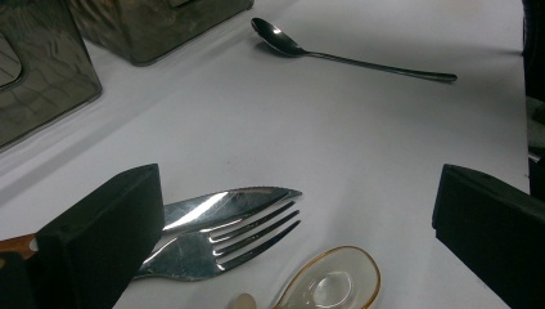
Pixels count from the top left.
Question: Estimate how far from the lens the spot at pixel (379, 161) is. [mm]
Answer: It's roughly 176 mm from the lens.

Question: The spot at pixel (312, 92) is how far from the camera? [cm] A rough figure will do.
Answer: That's 21 cm.

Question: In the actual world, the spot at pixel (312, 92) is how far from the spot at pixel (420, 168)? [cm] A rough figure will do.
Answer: It comes to 9 cm.

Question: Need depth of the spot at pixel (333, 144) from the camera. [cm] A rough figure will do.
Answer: Approximately 18 cm.

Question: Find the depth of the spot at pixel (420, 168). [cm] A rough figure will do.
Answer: 18 cm.

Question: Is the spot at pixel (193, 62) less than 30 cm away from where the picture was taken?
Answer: yes

